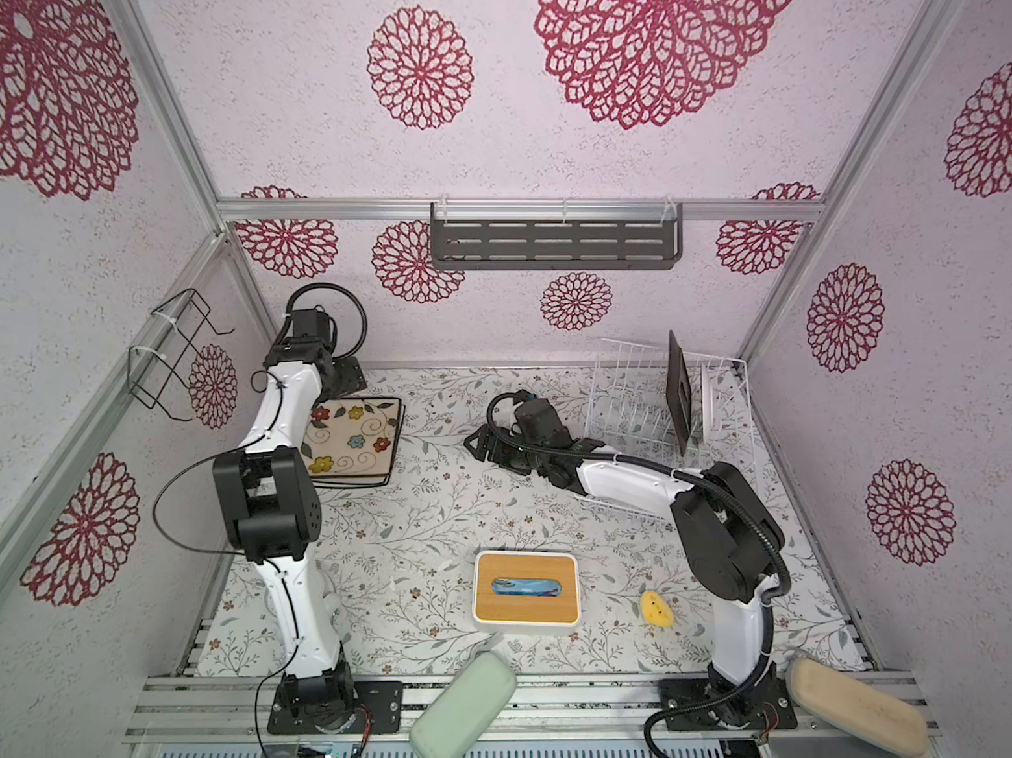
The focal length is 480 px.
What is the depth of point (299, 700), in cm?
65.6
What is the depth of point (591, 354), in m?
1.285
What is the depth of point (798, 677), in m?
0.760
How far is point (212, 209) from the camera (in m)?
0.917
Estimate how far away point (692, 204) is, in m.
0.932
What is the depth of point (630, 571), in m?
0.903
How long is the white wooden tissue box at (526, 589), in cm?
18.5
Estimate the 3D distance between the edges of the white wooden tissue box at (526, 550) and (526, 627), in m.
0.125
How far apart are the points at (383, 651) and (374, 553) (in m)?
0.178
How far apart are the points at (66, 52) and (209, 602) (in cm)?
86.5
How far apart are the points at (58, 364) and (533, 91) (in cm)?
80.0
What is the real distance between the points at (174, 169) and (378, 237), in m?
0.364
